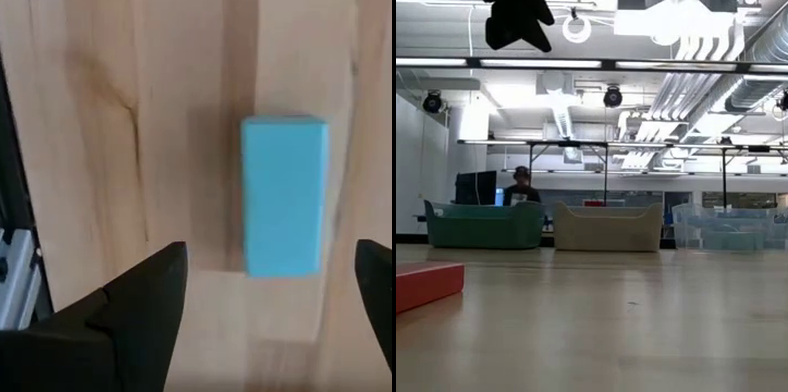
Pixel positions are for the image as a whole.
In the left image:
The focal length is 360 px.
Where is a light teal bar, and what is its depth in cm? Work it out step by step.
Position in the image: (285, 195)
Edge pixels: (285, 115), (285, 277)
Span in the image = 277 - 115 = 162 px
True span: about 6.4 cm
Distance from the camera = focal length * true span / span in the image = 360 * 6.4 / 162 = 14.2 cm
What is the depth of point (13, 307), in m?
0.161
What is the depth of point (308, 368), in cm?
19.0
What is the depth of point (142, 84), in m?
0.137
